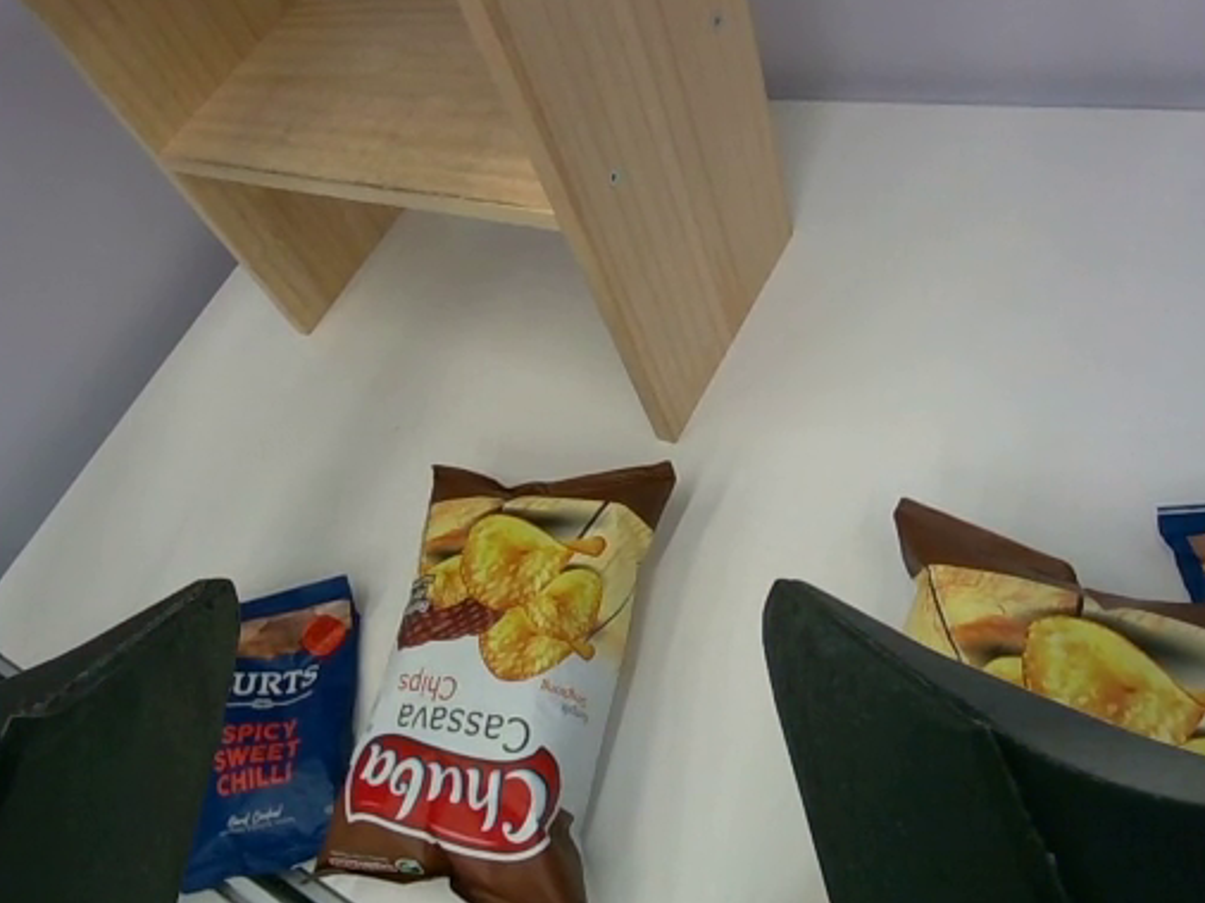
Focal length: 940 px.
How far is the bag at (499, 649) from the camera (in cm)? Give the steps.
Actual span ≈ 23.7 cm
Opposite edges: (456, 891), (529, 485)
Apparent span = √((529 - 456)² + (891 - 485)²) = 413 px
Depth = focal length × actual span / apparent span = 940 × 23.7 / 413 = 53.9 cm
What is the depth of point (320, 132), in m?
0.625
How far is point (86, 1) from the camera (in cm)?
62.3
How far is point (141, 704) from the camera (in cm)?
11.2
